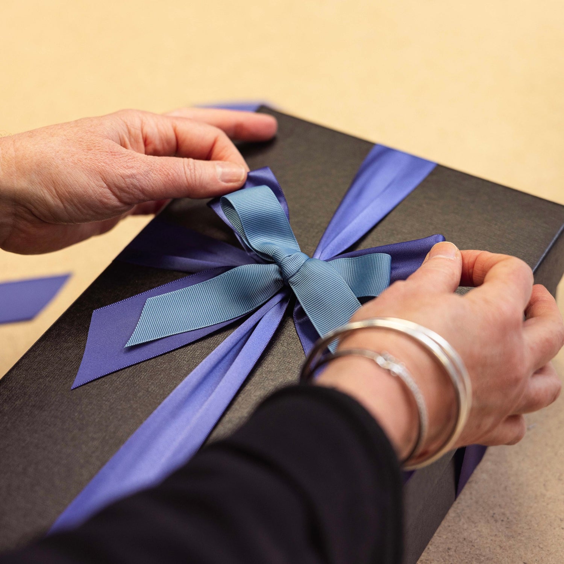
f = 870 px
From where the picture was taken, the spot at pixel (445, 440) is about 36.5 centimeters away.
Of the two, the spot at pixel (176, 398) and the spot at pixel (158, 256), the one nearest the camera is the spot at pixel (176, 398).
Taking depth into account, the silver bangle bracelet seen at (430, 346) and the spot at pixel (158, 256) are 20.6 centimeters apart.
